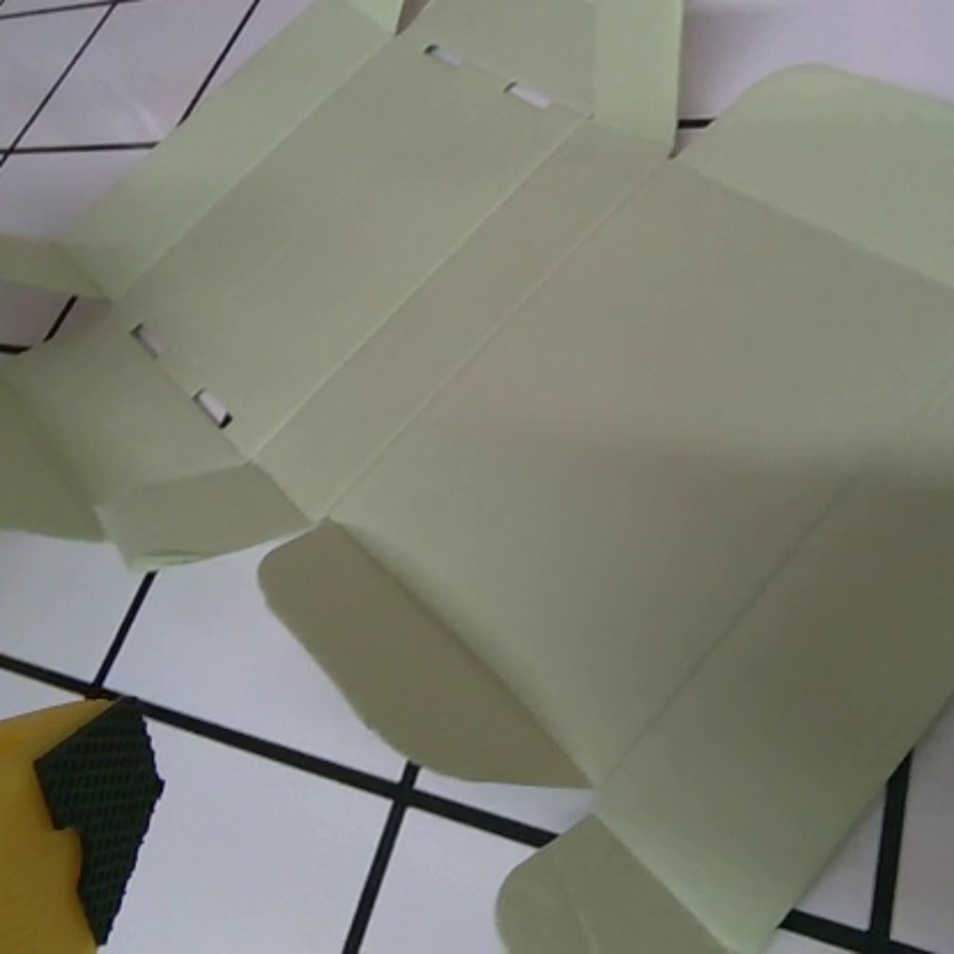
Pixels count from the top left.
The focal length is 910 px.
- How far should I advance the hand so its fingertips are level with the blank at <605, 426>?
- 13.6 centimeters
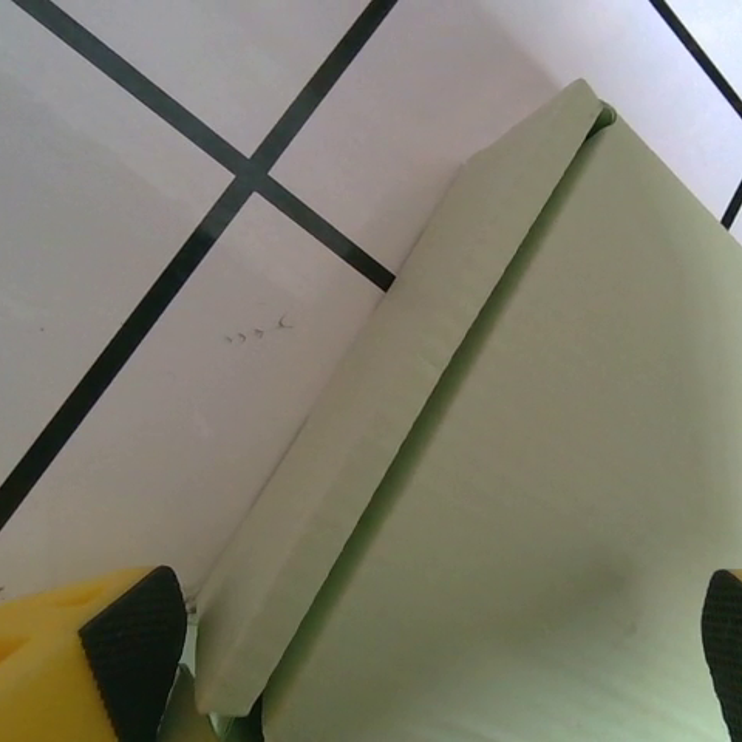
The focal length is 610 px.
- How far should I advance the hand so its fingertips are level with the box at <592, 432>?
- 1.0 centimeters
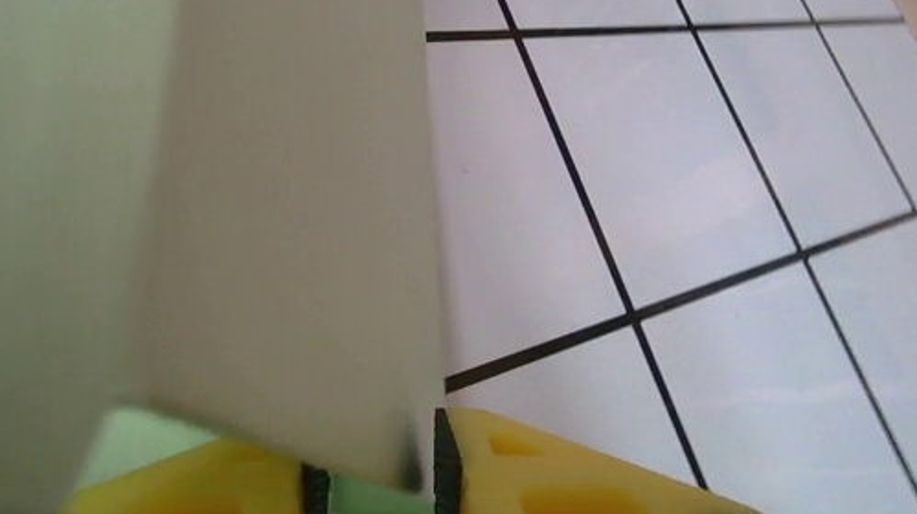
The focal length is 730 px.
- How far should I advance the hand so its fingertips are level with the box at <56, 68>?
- 5.9 centimeters
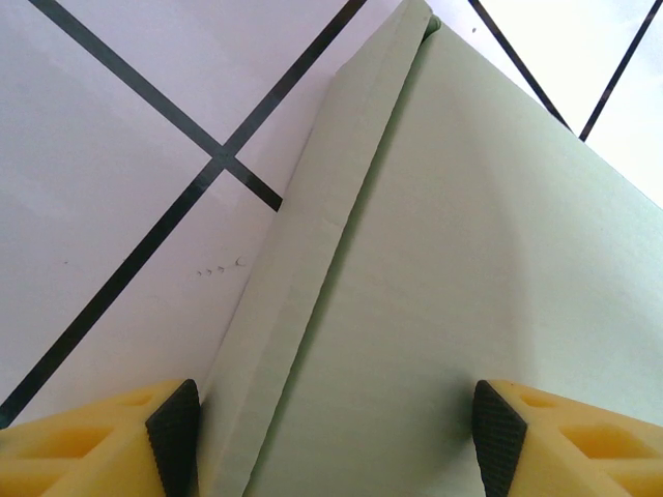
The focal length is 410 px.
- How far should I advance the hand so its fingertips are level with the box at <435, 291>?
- 0.9 centimeters
